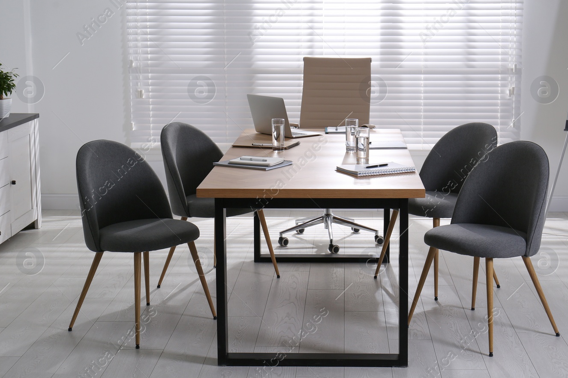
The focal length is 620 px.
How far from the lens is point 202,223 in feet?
15.9

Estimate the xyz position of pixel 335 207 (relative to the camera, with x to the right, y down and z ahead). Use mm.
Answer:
(208, 77, 2536)

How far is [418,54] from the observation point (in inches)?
201

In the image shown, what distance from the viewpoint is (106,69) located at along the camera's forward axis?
17.0 feet

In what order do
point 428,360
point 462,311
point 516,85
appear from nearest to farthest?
point 428,360 < point 462,311 < point 516,85

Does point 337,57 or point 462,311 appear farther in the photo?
point 337,57

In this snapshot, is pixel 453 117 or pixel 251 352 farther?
pixel 453 117

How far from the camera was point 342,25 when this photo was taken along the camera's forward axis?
200 inches

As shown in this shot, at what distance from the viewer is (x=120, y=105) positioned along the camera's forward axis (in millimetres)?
5240

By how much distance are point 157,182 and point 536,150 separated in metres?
1.83

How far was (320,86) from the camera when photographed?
4.71 meters

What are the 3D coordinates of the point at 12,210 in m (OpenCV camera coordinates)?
(-1.84, 0.15, 4.24)

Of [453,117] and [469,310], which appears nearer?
[469,310]

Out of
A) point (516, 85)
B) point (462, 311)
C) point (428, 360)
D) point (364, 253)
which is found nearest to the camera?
point (428, 360)

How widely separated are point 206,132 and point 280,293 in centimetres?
224

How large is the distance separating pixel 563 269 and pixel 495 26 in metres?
2.20

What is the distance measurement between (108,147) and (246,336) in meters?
1.12

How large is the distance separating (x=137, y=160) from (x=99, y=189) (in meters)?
0.28

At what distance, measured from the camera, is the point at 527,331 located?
2.89 metres

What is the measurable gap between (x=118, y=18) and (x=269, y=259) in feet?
8.29

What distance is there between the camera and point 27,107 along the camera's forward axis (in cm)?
520

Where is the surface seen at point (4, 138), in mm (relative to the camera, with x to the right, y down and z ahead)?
(-1839, -334, 4110)

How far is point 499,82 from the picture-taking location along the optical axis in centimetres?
508
